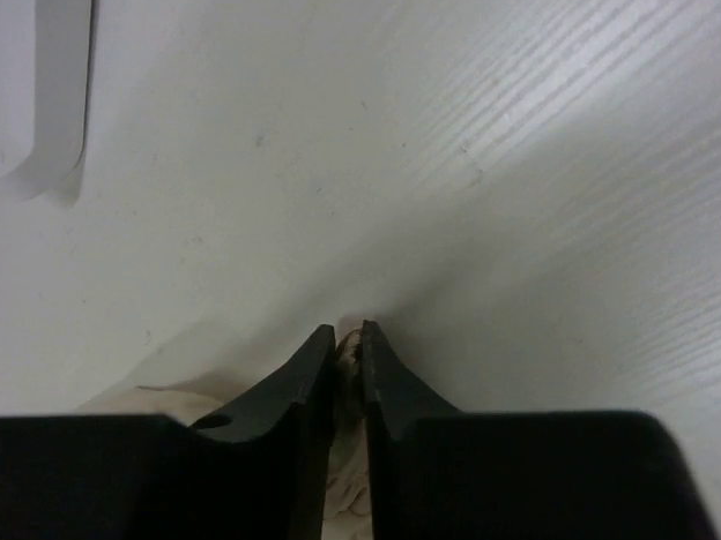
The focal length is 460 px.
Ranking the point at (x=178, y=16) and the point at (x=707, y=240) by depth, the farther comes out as the point at (x=178, y=16).
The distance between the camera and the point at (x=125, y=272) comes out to 8 inches.
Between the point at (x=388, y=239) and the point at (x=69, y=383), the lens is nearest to the point at (x=388, y=239).
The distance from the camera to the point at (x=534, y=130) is 5 inches.
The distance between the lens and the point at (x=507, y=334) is 5 inches.
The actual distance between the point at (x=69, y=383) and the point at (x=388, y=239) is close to 8 inches.
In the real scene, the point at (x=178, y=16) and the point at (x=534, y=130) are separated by 5 inches, point to point.
